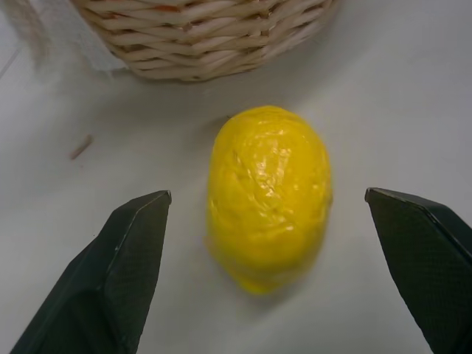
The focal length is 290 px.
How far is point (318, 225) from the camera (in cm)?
9.5
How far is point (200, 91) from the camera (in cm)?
17.9
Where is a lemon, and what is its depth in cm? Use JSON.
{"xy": [269, 195], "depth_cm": 9.2}
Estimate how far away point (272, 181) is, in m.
0.09
